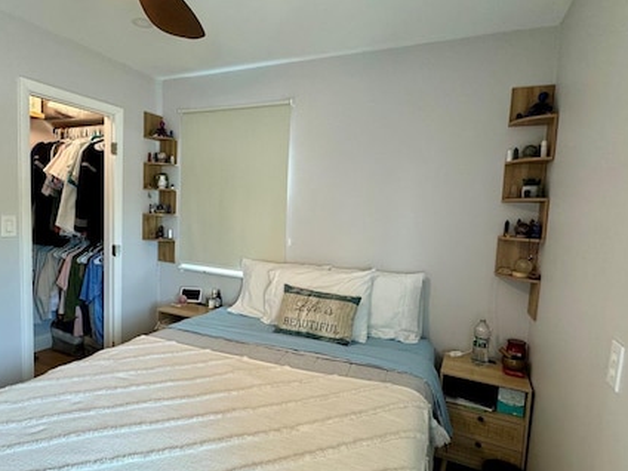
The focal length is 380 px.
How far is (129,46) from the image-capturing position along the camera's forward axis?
7.99 ft

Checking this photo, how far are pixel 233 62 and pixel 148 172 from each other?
1127mm

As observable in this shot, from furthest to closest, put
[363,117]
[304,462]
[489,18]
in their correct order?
[363,117] → [489,18] → [304,462]

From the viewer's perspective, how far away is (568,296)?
1629mm

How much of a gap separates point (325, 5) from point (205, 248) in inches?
75.8

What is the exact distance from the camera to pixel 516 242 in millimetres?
2304

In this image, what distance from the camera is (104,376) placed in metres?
1.50

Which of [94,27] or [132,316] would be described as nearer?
[94,27]

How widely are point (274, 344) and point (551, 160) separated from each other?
1.76 metres

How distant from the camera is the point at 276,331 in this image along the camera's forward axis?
7.47ft

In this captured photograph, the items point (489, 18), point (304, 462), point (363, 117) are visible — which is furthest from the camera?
point (363, 117)

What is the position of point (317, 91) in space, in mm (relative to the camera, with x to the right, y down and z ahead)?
(9, -1010, 2657)

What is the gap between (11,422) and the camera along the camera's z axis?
1133mm

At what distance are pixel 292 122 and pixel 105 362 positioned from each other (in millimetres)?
1939

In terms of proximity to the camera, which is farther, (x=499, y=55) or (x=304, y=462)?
(x=499, y=55)

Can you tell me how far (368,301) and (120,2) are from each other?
84.9 inches

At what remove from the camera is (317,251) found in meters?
2.71

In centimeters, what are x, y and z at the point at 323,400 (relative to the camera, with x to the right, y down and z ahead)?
(3, 65, 147)

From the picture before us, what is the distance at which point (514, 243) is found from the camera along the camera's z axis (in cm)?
230

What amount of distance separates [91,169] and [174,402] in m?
2.34

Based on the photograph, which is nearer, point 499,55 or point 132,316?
point 499,55

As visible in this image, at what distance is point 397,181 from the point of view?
2.51 metres

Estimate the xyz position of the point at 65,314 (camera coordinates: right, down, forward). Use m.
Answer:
(-2.20, 0.70, 3.11)
